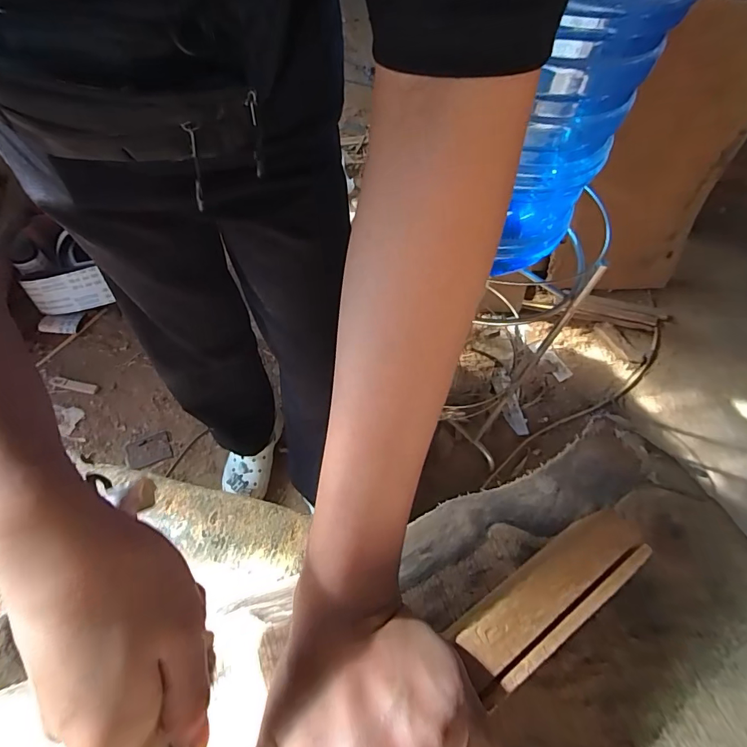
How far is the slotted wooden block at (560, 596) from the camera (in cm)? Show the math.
Opposite edges: (467, 671), (636, 524)
Physical size ≈ 11.0 cm
Size in pixels = √((636 - 467)² + (671 - 524)²) = 224 px
Focal length ≈ 430 px
Distance = focal length × physical size / size in pixels = 430 × 11.0 / 224 = 21.1 cm
